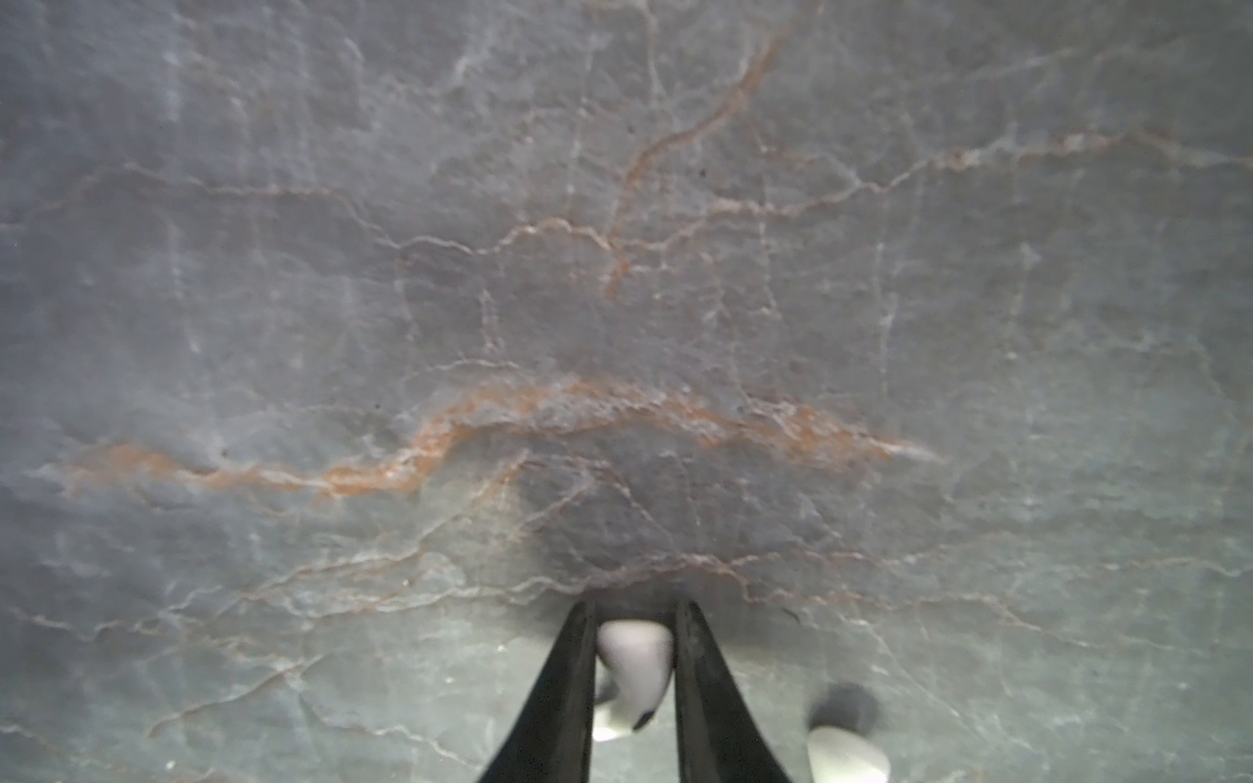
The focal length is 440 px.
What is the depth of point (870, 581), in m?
0.09
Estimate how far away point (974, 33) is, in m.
0.07
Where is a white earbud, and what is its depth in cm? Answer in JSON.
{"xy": [633, 643], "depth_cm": 9.3}
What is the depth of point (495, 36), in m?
0.07
